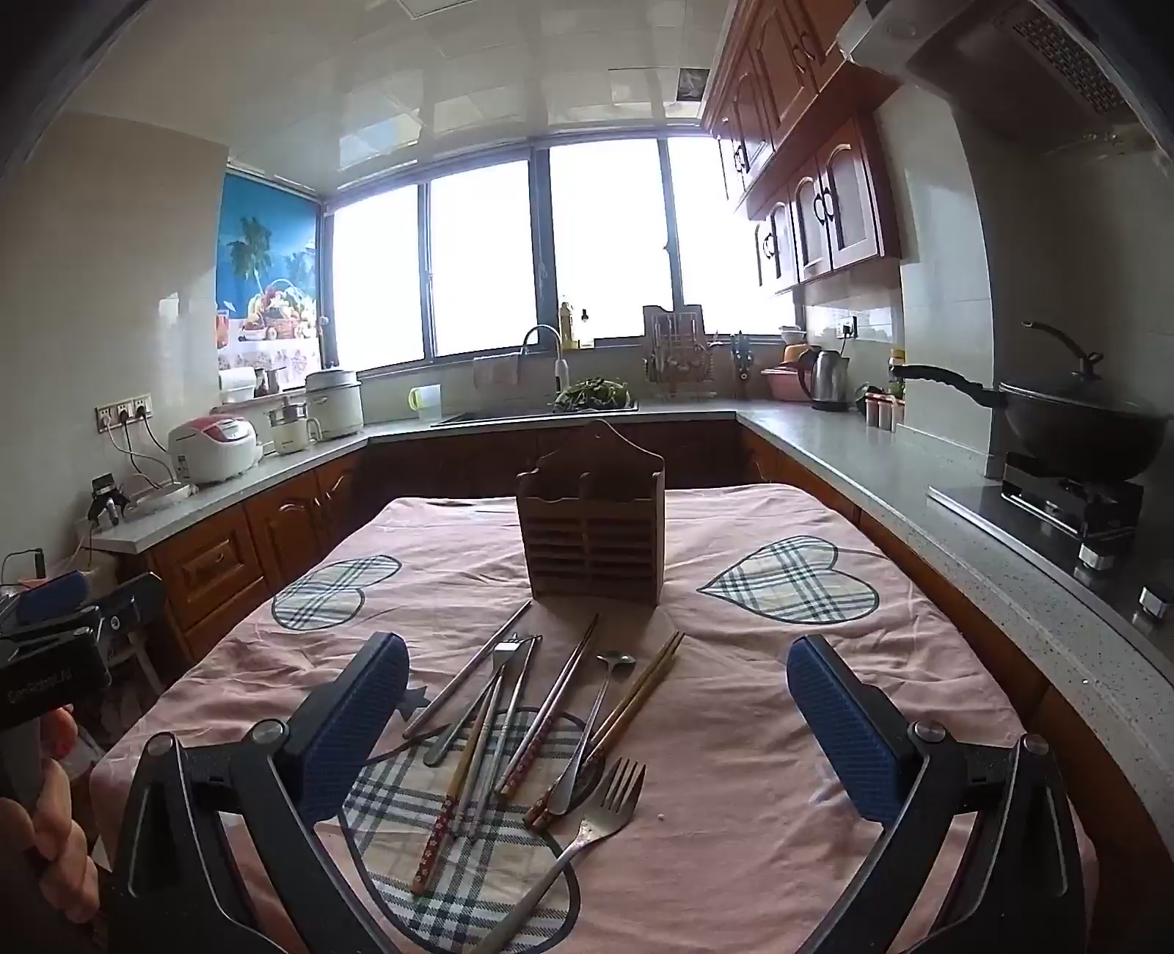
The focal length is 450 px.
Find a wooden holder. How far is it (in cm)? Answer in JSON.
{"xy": [593, 498], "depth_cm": 45.7}
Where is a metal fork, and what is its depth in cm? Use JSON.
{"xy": [613, 803], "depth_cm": 23.6}
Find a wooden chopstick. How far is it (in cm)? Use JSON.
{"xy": [442, 823], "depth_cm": 21.7}
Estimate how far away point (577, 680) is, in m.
0.353
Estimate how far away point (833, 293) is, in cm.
163.6
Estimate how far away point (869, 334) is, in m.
1.391
